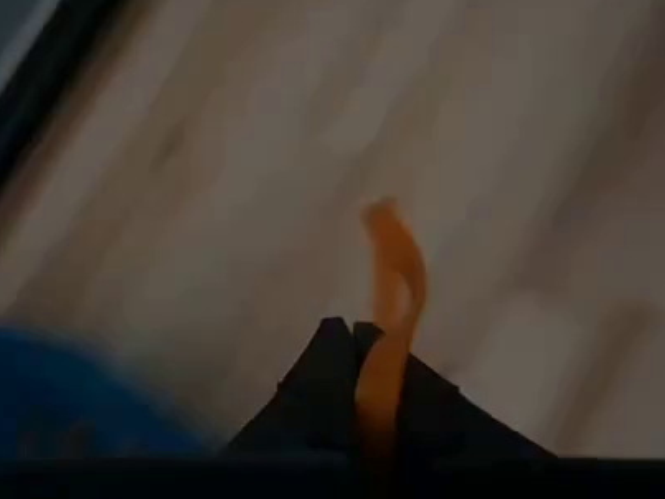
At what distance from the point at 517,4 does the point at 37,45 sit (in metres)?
0.25

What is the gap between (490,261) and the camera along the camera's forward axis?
0.26 m

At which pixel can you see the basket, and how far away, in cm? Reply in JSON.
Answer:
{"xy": [10, 413], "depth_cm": 25.1}

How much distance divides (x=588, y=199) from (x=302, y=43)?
0.16m

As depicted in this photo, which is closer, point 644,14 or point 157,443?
point 157,443

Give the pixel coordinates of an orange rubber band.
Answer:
(391,299)

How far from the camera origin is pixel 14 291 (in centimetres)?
26.6

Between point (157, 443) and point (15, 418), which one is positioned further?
point (15, 418)

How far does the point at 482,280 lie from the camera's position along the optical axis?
262 mm

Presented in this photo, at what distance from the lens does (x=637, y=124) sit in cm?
26.9

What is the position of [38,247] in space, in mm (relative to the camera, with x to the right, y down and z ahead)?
(-151, -1, 268)

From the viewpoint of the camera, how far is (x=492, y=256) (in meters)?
0.26

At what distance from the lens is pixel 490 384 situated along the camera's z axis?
0.26 metres

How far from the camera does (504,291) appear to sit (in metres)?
0.26

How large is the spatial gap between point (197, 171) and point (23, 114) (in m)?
0.09

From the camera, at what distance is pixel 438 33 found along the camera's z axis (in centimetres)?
27.7

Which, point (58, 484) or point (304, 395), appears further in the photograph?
point (304, 395)

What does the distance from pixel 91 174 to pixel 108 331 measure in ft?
0.27

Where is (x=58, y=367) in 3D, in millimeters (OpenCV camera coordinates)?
(-113, 49, 214)
